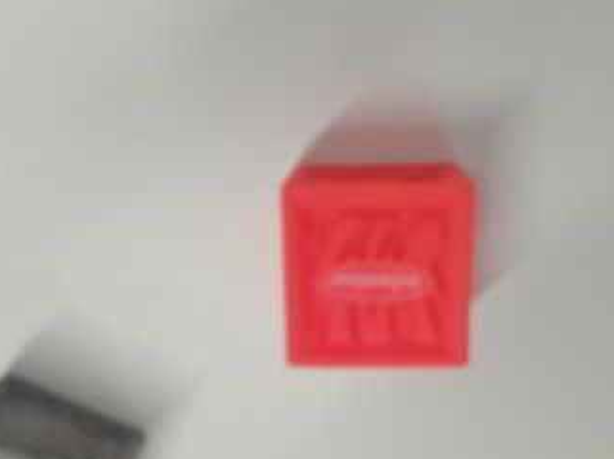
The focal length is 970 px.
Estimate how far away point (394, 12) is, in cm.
30.0
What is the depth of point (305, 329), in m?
0.28
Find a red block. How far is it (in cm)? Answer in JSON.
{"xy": [377, 236], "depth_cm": 27.2}
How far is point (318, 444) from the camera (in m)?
0.35
